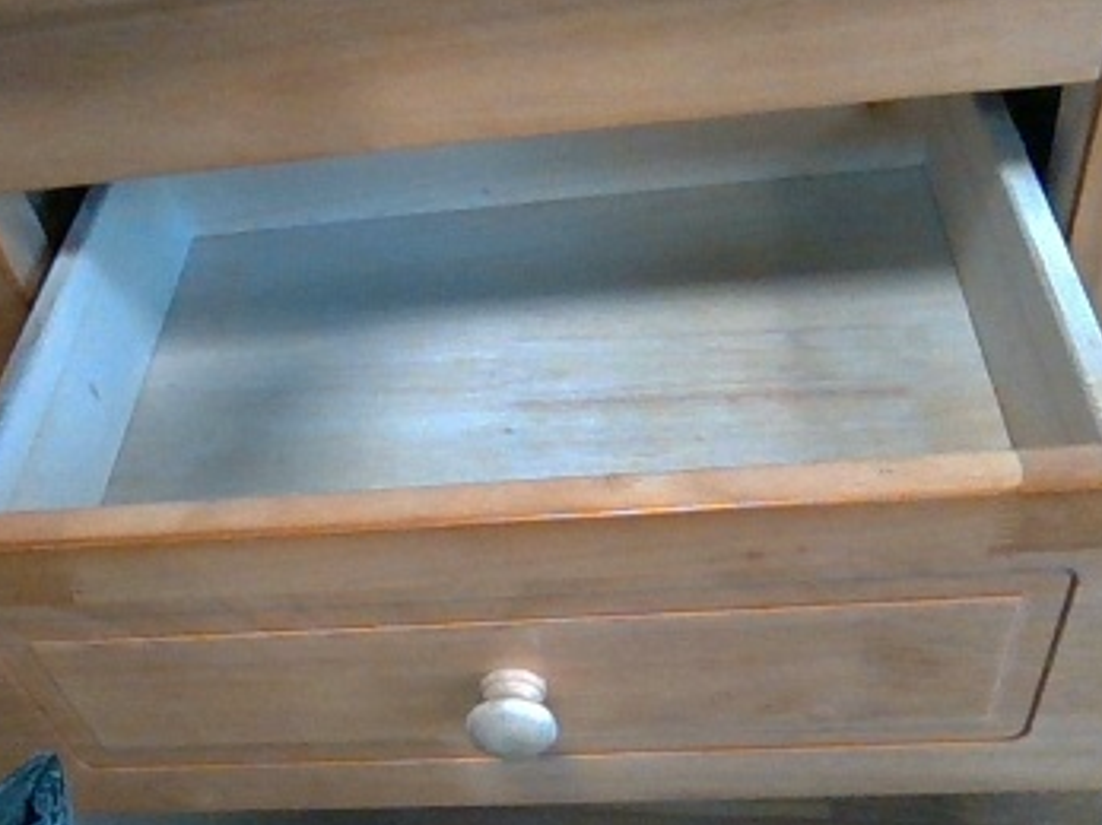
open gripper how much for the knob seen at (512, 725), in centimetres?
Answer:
2.1 centimeters
